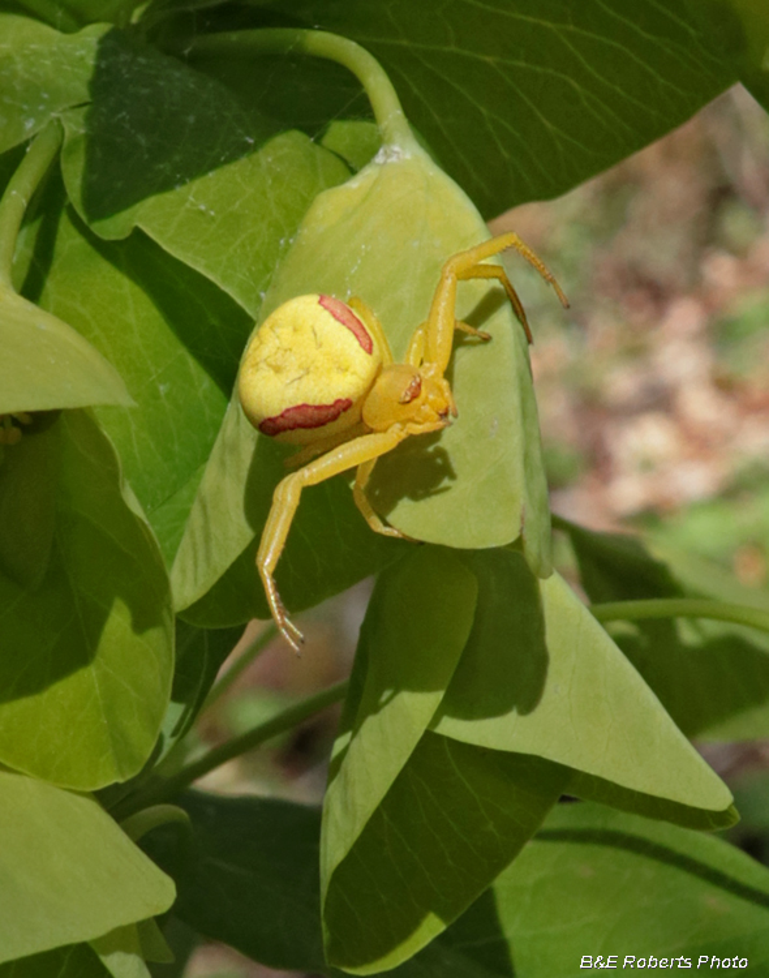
The yellow crab spider at column 352, row 389 lies at roughly 8.6cm from the camera.
